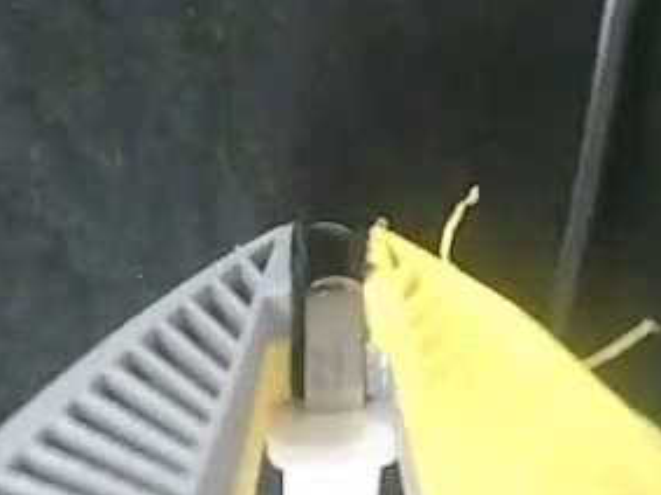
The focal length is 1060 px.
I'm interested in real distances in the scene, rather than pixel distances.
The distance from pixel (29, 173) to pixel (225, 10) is 32 mm.
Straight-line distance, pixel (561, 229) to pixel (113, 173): 53 mm.
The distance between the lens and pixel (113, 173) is 127 mm.
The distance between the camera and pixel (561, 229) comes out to 123 mm.
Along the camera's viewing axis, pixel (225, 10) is 117 mm out.
